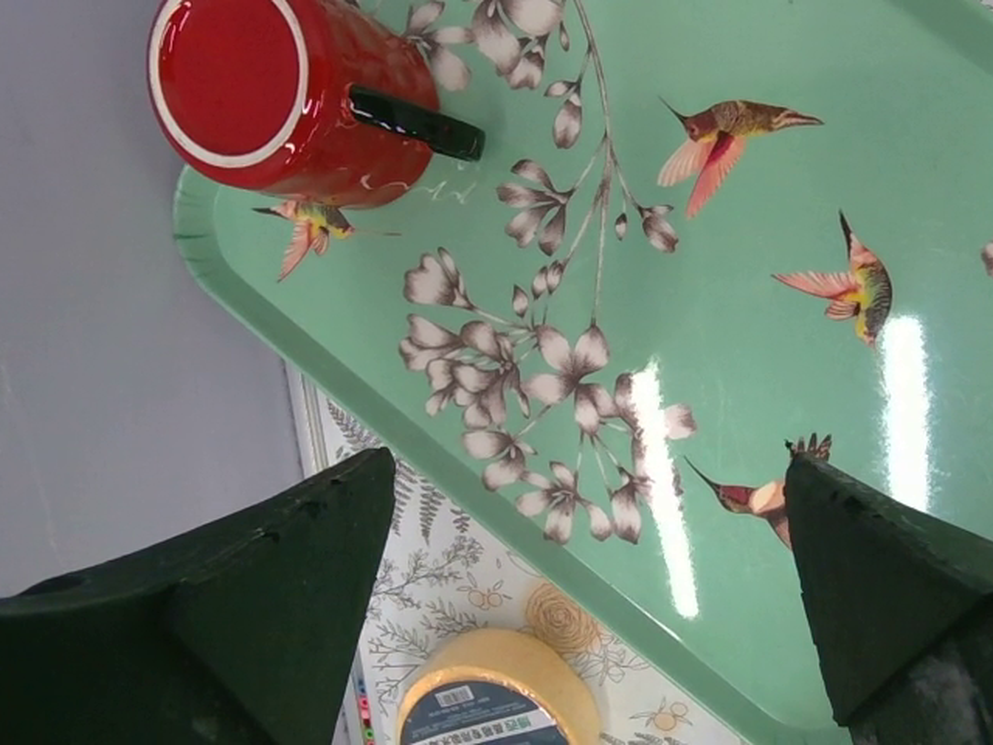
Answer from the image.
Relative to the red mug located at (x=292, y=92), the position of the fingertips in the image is lower.
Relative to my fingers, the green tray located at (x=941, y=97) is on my right.
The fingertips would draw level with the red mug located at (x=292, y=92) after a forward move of 15.2 cm.
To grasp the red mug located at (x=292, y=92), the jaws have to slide left.
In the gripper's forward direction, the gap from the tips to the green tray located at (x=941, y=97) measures 18.4 cm.
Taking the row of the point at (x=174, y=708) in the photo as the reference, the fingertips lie above it.
